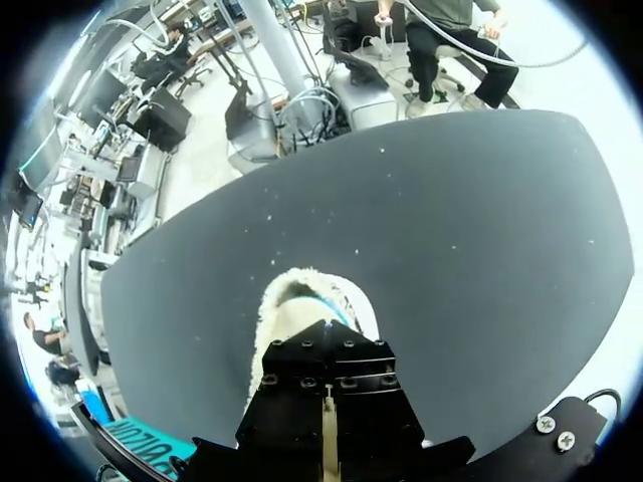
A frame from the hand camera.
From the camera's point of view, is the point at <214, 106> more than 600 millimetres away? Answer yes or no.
Yes.
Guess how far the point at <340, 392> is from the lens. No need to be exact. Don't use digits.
Sixty-three millimetres.
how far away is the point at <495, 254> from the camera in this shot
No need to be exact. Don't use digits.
One hundred forty-two millimetres.
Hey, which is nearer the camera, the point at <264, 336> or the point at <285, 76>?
The point at <264, 336>.
